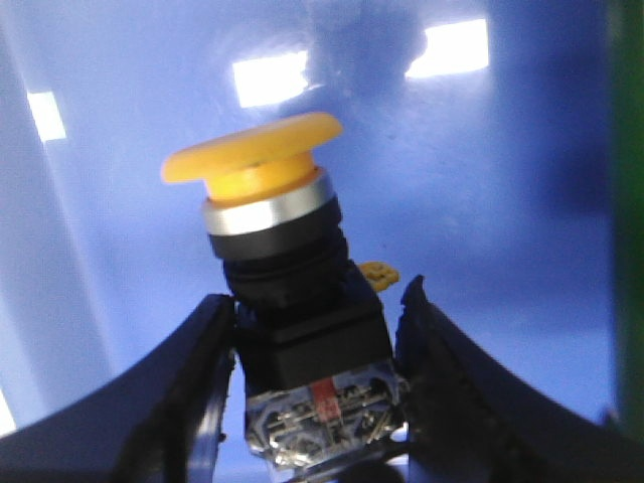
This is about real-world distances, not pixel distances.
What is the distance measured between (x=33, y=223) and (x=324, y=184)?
120 millimetres

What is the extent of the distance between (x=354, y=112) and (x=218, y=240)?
80 mm

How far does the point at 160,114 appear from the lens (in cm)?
17.6

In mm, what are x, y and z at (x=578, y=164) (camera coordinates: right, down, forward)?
(83, -18, 161)

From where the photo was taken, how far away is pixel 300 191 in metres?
0.104

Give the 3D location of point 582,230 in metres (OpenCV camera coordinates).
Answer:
(0.087, 0.004, 0.168)

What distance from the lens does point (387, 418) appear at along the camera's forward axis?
111mm

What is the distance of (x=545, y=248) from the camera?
172 millimetres

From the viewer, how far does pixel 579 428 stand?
0.071 meters

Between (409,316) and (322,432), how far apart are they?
32mm

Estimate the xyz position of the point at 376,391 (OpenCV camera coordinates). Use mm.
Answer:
(12, 38, 110)

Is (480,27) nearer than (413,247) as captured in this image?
Yes

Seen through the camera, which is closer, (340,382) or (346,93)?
(340,382)

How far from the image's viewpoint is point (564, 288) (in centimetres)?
17.5

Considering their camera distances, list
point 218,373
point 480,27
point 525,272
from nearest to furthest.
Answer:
1. point 218,373
2. point 480,27
3. point 525,272

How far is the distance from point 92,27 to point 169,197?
6.3 cm

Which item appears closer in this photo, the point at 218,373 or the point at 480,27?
the point at 218,373

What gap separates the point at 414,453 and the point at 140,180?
5.23 inches

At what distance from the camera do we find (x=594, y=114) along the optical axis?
15.5 cm

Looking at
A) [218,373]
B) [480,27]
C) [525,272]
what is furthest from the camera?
[525,272]

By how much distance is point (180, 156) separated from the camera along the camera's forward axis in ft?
0.340

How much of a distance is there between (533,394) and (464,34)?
0.113 metres

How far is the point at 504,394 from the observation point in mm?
79
